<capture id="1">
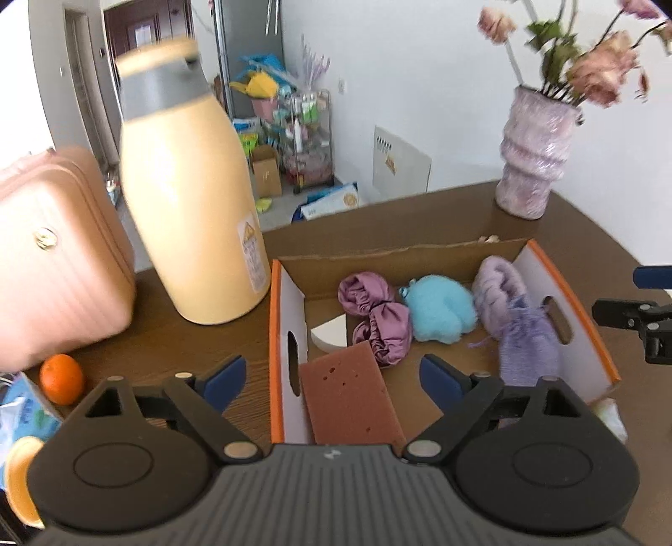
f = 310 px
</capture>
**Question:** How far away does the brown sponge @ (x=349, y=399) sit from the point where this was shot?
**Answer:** 0.255m

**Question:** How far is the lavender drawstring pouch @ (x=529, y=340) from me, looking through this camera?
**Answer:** 0.266m

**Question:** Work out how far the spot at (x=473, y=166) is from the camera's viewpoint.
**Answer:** 0.898m

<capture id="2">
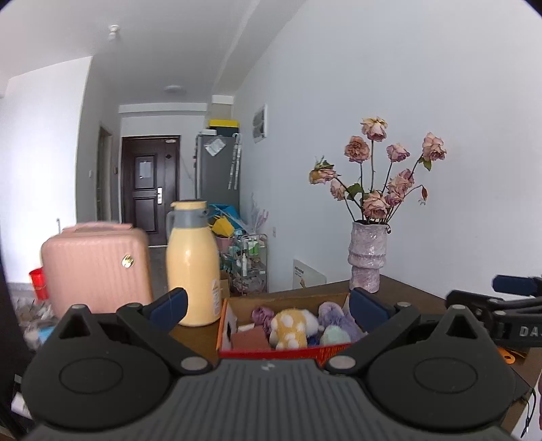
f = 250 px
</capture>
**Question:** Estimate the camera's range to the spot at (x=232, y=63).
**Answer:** 2.526m

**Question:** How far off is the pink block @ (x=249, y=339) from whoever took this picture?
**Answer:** 0.483m

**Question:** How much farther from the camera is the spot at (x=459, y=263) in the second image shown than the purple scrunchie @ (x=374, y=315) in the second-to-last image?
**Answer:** 0.341m

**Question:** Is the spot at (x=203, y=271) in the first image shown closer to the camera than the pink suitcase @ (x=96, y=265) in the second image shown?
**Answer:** yes

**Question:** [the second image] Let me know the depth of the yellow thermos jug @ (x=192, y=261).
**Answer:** 0.581m

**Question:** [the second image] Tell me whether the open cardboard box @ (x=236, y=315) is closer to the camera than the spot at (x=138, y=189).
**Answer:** yes

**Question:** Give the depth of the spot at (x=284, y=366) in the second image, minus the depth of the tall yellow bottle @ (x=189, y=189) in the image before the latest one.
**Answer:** -0.196m

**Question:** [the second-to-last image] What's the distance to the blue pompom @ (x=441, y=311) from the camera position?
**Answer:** 0.325m

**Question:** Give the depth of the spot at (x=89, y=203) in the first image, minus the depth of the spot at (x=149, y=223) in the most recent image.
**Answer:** -4.216m

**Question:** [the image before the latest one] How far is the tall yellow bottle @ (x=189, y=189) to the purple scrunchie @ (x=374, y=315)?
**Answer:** 0.216m

